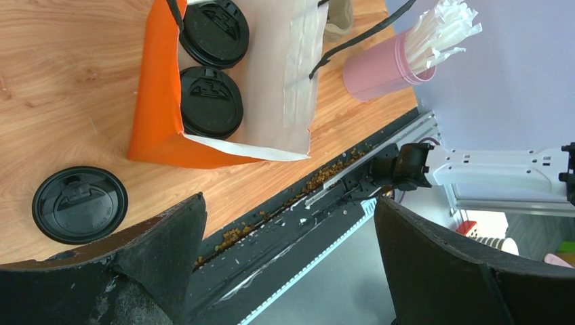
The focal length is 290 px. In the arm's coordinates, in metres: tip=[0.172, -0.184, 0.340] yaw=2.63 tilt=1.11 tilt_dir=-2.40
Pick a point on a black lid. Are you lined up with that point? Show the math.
Black lid: pixel (81, 198)
Where the gripper would land if lowered straight down: (165, 199)
Gap right in the picture: about -0.101 m
Gap up in the picture: about 0.000 m
Picture right, in the arm's axes = (cos(yaw), sin(yaw)) = (cos(2.63), sin(2.63)) = (-0.872, 0.490)
Picture up, in the arm's axes = (-sin(yaw), cos(yaw)) = (-0.490, -0.872)
Move = gap right * picture right + gap up * picture up = -0.101 * (-0.872, 0.490) + 0.000 * (-0.490, -0.872) = (0.088, -0.049) m
Goal = tip + move = (0.172, -0.184) + (0.088, -0.049) = (0.260, -0.233) m
Distance to move = sqrt(0.088^2 + (-0.049)^2) = 0.101 m
Lined up (within 0.02 m)? 0.101 >= 0.02, so no
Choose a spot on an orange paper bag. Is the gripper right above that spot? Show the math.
Orange paper bag: pixel (286, 23)
Where the gripper would land if lowered straight down: (165, 199)
Gap right in the picture: about 0.067 m
Gap up in the picture: about 0.185 m
Picture right, in the arm's axes = (cos(yaw), sin(yaw)) = (cos(2.63), sin(2.63)) = (-0.872, 0.490)
Picture up, in the arm's axes = (-sin(yaw), cos(yaw)) = (-0.490, -0.872)
Move = gap right * picture right + gap up * picture up = 0.067 * (-0.872, 0.490) + 0.185 * (-0.490, -0.872) = (-0.149, -0.128) m
Goal = tip + move = (0.172, -0.184) + (-0.149, -0.128) = (0.023, -0.312) m
Distance to move = sqrt((-0.149)^2 + (-0.128)^2) = 0.196 m
Lined up (within 0.02 m)? 0.196 >= 0.02, so no
